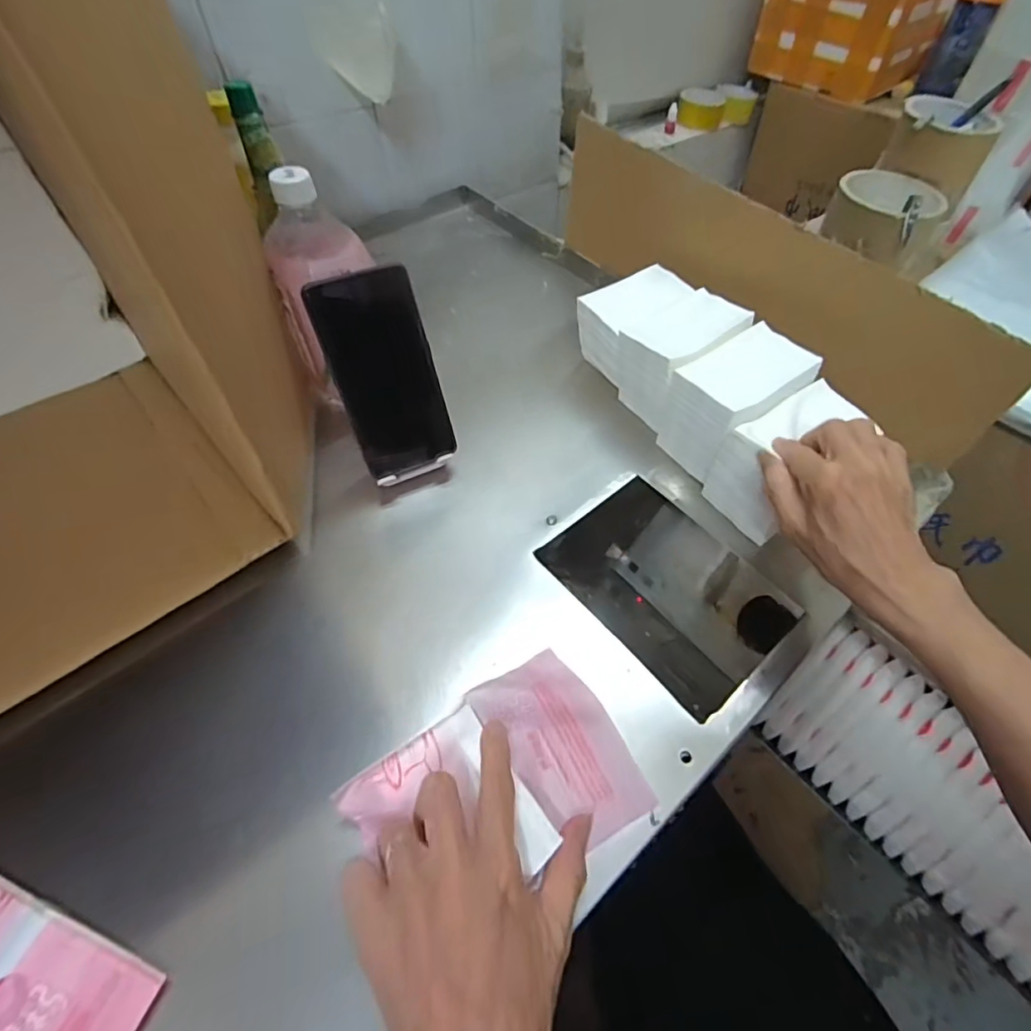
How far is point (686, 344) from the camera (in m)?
0.481
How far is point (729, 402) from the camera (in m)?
0.441
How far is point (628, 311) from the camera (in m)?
0.529
